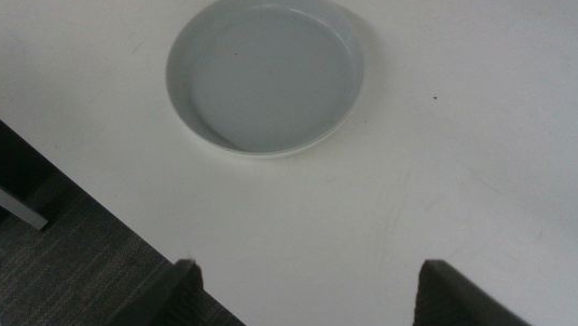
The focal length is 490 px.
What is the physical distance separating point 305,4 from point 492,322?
44.1cm

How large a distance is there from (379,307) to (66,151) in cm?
31.0

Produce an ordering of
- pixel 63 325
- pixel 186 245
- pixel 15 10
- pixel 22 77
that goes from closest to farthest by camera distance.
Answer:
pixel 186 245
pixel 22 77
pixel 15 10
pixel 63 325

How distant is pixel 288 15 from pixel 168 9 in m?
0.13

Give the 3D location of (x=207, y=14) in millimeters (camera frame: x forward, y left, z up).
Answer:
(477, 80, 145)

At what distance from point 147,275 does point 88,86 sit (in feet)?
2.59

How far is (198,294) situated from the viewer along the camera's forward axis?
0.367ft

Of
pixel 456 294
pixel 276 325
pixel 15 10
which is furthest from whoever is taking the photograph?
pixel 15 10

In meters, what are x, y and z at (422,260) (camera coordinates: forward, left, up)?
(0.379, -0.103, -0.075)

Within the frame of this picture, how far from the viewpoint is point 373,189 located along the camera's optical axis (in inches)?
16.09

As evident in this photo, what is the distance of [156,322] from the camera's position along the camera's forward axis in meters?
0.08

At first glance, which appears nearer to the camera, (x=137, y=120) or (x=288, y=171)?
(x=288, y=171)

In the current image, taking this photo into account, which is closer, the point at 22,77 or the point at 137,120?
the point at 137,120

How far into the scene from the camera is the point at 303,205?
407mm

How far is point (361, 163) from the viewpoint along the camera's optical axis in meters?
0.42

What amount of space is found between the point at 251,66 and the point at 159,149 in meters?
0.12

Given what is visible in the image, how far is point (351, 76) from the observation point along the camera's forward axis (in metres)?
0.45

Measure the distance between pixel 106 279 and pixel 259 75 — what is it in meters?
0.91

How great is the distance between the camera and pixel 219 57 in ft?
1.56

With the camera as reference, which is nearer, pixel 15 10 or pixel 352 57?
pixel 352 57

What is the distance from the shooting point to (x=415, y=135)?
42.9 cm

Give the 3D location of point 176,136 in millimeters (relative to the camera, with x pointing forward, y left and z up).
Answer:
(448, 104, 24)

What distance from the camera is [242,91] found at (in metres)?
0.46
